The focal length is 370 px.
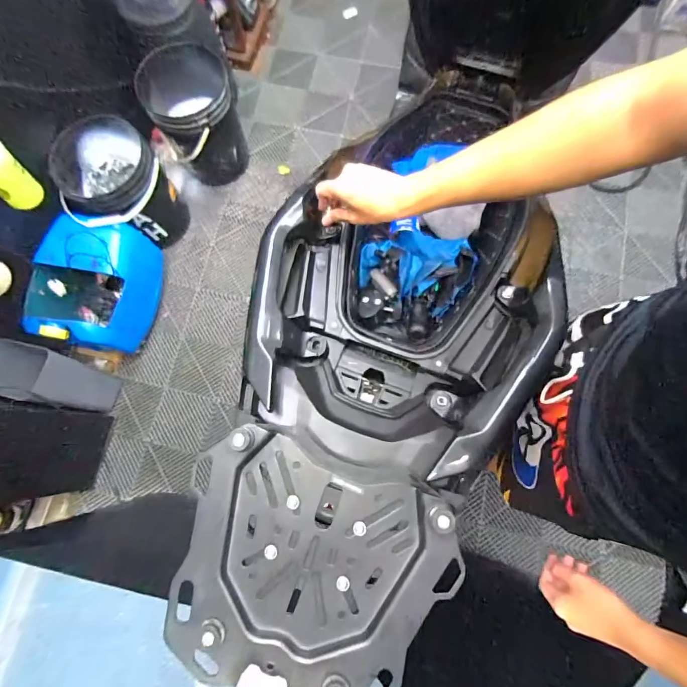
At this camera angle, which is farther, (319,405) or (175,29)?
(175,29)

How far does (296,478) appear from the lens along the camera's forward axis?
410mm

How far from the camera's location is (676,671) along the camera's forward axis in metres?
0.380

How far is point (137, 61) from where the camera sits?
1.279m

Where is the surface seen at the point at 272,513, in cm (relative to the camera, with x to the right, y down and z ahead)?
(-7.6, 18.3, 40.0)

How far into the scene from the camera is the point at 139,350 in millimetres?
1392

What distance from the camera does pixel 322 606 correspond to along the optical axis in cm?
38.1

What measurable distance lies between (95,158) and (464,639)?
5.649 ft

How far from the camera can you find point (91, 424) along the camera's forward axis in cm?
129.1

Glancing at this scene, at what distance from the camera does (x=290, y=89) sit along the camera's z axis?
1.650 meters

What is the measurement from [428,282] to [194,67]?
1.362m

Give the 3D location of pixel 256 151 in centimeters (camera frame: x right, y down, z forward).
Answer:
(-36.9, -81.9, 158.3)

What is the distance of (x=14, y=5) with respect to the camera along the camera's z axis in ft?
3.462

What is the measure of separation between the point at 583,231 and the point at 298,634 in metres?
1.632

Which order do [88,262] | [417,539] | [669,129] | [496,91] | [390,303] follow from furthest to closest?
[88,262] > [496,91] > [390,303] > [417,539] > [669,129]

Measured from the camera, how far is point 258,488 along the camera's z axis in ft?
1.340

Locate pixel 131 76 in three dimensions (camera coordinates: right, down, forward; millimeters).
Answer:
(-731, -921, 1279)

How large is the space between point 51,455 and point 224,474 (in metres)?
1.161

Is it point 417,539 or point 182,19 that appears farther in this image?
point 182,19

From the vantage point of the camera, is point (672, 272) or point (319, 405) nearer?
point (319, 405)

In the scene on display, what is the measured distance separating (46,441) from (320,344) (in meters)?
1.156

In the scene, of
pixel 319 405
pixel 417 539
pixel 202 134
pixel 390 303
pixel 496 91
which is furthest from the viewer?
pixel 202 134

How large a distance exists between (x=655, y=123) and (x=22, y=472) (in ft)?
5.238
